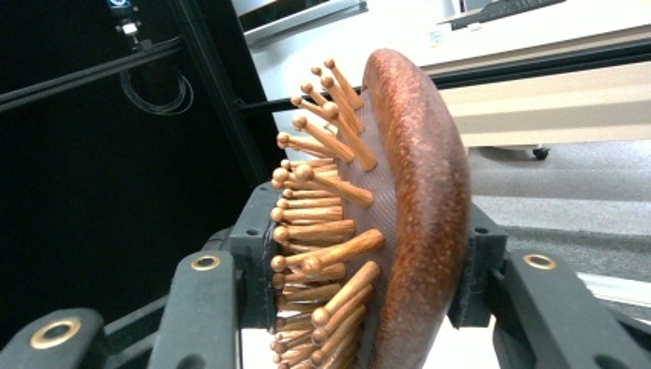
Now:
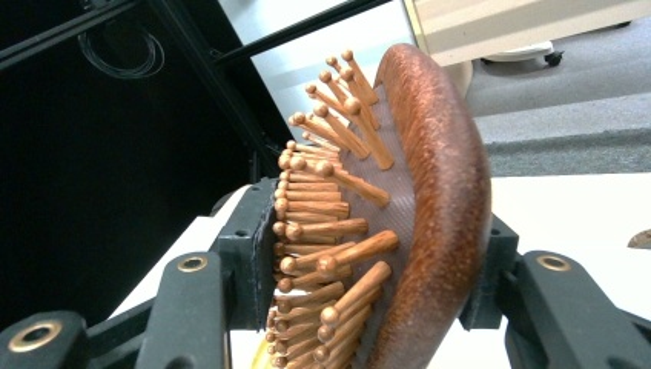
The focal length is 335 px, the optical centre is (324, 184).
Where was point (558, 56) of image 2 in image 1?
[545, 152]
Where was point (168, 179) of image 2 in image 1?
[172, 209]
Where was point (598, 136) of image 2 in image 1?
[573, 233]
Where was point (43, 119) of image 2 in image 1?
[73, 141]
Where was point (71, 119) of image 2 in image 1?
[97, 144]
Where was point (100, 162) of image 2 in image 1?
[114, 186]
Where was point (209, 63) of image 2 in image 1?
[232, 111]
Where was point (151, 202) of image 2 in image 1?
[152, 230]
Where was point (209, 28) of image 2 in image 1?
[239, 81]
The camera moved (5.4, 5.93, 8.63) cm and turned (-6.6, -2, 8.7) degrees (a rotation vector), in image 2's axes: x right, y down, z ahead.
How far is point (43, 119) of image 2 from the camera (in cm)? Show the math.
Match in image 1: (73, 141)
Lens distortion: small
Without the rotation = (73, 141) rotated by (6.6, 2, -8.7) degrees = (81, 140)
Disparity in x = 81 - 43 = 38 px
Pixels from centre = 81 - 324 = -243 px
Depth = (focal length × move right - pixels from centre × move ahead) / disparity = (335 × 5.4 - (-243) × 8.63) / 38 = (1809 - (-2097.09)) / 38 = 3906.09 / 38 = 102.8 cm
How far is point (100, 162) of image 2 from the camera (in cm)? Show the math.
Match in image 1: (114, 186)
Lens distortion: small
Without the rotation = (114, 186) rotated by (6.6, 2, -8.7) degrees = (130, 178)
Disparity in x = 130 - 100 = 30 px
Pixels from centre = 130 - 324 = -194 px
Depth = (focal length × move right - pixels from centre × move ahead) / disparity = (335 × 5.4 - (-194) × 8.63) / 30 = (1809 - (-1674.22)) / 30 = 3483.22 / 30 = 116.1 cm
